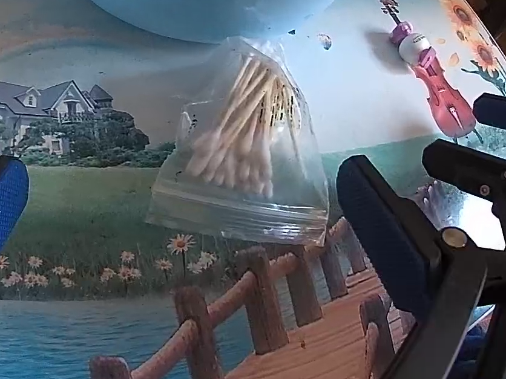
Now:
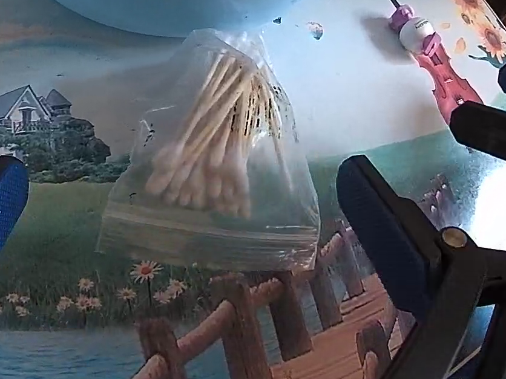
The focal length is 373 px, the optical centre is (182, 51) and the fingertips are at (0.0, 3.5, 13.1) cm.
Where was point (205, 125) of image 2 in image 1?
[237, 116]
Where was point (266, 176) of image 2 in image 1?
[284, 162]
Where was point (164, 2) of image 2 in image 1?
[201, 12]
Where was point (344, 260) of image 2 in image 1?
[348, 240]
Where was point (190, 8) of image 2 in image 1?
[220, 18]
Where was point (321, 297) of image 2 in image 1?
[329, 271]
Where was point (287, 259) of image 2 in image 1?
[302, 235]
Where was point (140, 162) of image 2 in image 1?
[184, 146]
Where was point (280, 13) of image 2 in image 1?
[295, 26]
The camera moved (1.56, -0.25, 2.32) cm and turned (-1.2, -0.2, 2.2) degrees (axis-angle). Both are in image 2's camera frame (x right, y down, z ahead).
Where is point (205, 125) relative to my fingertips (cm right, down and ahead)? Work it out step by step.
In image 1: (237, 116)
Lens distortion: small
With the camera's turn undone = (237, 116) rotated by (1.2, 0.2, -2.2) degrees = (240, 106)
Disparity in x = 240 − 205 = 35 px
Pixels from centre = 240 − 182 = 58 px
Depth = (focal length × move right − pixels from centre × move ahead) / disparity = (373 × 1.56 − 58 × 2.32) / 35 = (581.88 − 134.56) / 35 = 447.32 / 35 = 12.8 cm
Right of the camera = (x − centre x) × depth / focal length = (205 − 182) × 12.8 / 373 = 0.8 cm
Down from the camera = (y − centre y) × depth / focal length = (125 − 51) × 12.8 / 373 = 2.5 cm
From the fingertips = (right, down, depth) − fingertips = (0.8, 2.5, 12.8) − (0.0, 3.5, 13.1) = (0.8, -1.0, -0.3) cm
Between the fingers? yes
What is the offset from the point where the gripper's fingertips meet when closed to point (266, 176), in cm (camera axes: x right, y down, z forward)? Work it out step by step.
In image 1: (284, 162)
Lens distortion: small
With the camera's turn undone = (284, 162) rotated by (1.2, 0.2, -2.2) degrees = (289, 150)
Disparity in y = 150 − 176 = -26 px
Pixels from centre = 150 − 51 = 99 px
Depth = (focal length × move down − pixels from centre × move ahead) / disparity = (373 × (-0.25) − 99 × 2.32) / (-26) = (-93.25 − 229.68) / (-26) = -322.93 / (-26) = 12.4 cm
Right of the camera ≈ 2.9 cm
Down from the camera ≈ 4.4 cm
From the fingertips = (right, down, depth) − fingertips = (2.9, 4.4, 12.4) − (0.0, 3.5, 13.1) = (2.9, 0.9, -0.7) cm
Between the fingers? maybe
